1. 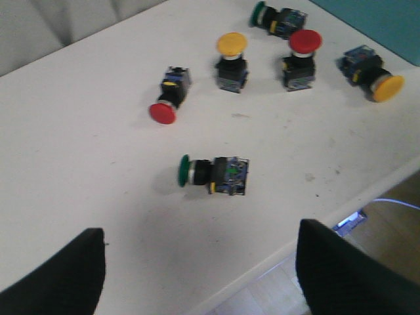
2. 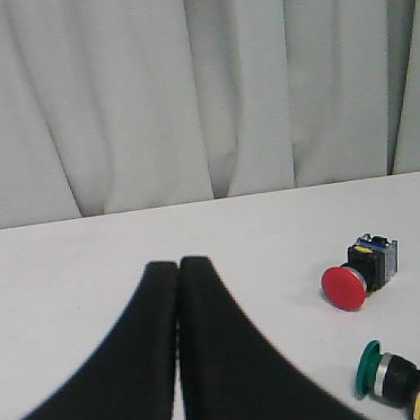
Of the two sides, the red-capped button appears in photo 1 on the right.
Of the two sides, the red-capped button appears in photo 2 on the right.
